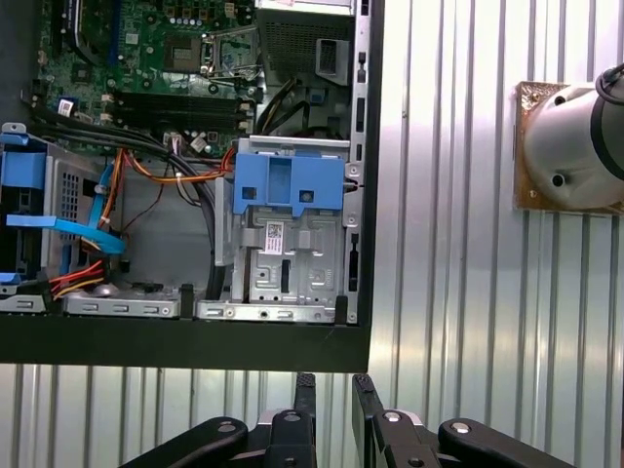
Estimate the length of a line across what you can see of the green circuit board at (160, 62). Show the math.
Actual span: about 24.2 cm
Endpoints: (38, 62), (256, 62)
Span in pixels = 256 - 38 = 218 px
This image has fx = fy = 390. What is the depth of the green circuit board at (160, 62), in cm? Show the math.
Depth = focal length * actual span / span in pixels = 390 * 24.2 / 218 = 43.3 cm
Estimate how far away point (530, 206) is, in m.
0.469
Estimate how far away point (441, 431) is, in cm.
10.7
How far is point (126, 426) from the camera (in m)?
0.447
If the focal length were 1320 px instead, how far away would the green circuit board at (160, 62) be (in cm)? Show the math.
Depth = focal length * actual span / span in pixels = 1320 * 24.2 / 218 = 146.5 cm
